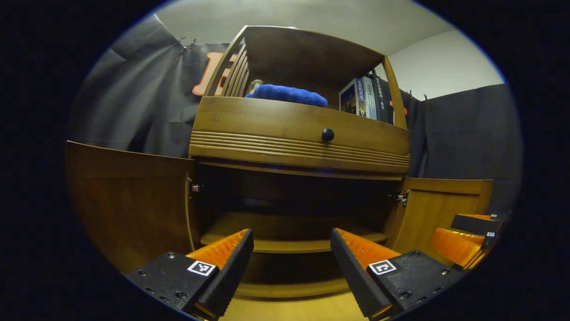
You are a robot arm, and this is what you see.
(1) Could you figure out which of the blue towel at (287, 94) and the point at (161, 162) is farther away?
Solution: The blue towel at (287, 94) is the farther one.
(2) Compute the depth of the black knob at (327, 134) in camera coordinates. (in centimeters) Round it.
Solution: Roughly 29 cm.
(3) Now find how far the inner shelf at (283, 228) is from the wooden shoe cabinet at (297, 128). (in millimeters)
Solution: That's roughly 357 mm.
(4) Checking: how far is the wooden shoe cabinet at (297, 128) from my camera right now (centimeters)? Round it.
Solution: Estimated at 30 cm.
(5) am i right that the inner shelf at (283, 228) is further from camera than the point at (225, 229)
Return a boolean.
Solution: true
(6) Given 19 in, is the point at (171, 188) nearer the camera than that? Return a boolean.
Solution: true
